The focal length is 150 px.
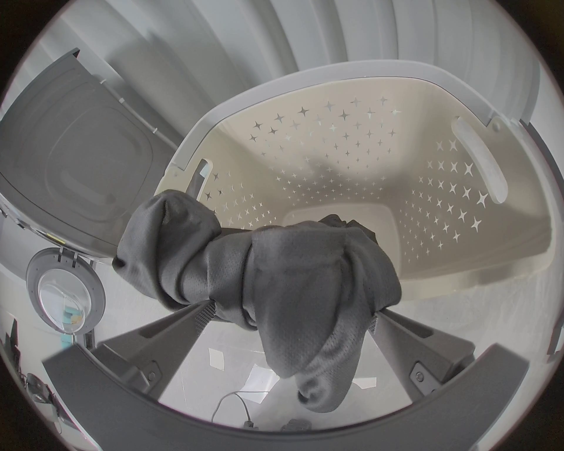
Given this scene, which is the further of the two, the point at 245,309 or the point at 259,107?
the point at 259,107

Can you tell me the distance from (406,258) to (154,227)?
431 mm

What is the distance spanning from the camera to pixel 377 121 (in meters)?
0.187

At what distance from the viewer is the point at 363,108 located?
17.6cm

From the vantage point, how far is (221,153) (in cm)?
24.6

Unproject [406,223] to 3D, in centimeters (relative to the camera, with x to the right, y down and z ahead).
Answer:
(28.5, -0.3, 29.0)

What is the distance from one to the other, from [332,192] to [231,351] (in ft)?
1.866

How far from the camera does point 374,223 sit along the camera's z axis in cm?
38.0

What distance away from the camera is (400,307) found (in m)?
0.279

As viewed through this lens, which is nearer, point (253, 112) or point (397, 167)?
point (253, 112)

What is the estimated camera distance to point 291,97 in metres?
0.182

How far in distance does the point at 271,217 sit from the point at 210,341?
478 mm

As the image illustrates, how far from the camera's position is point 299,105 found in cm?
19.3

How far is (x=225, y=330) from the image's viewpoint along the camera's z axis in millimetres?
416

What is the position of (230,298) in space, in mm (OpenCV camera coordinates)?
(-31, 45, 84)

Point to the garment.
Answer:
(293, 276)

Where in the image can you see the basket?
(352, 73)

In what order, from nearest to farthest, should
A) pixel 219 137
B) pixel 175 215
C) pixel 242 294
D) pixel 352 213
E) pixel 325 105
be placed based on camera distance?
pixel 242 294 → pixel 175 215 → pixel 325 105 → pixel 219 137 → pixel 352 213

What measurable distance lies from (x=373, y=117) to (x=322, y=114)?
8.1 cm
